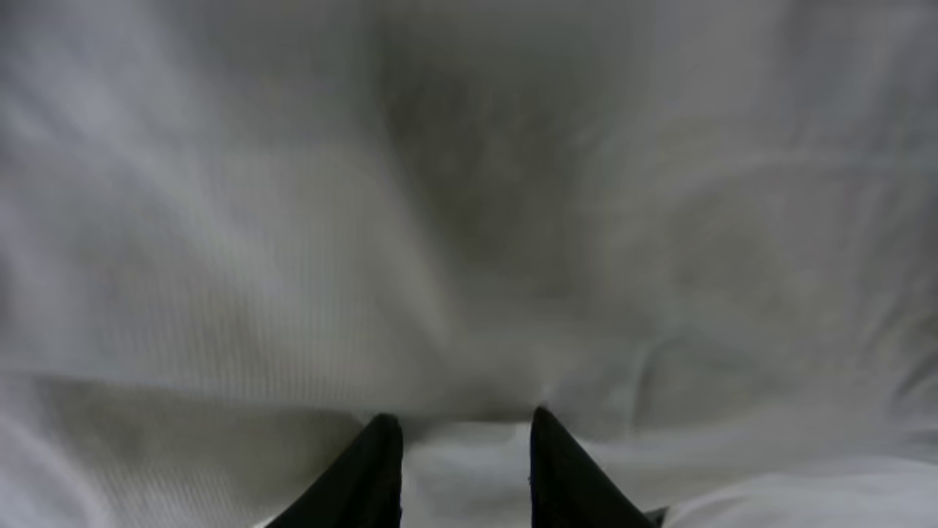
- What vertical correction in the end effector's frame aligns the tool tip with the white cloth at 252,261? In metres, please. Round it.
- up 0.03 m
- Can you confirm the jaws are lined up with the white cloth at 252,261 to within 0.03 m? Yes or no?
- no
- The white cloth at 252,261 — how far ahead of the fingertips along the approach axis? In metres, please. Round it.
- 0.01 m
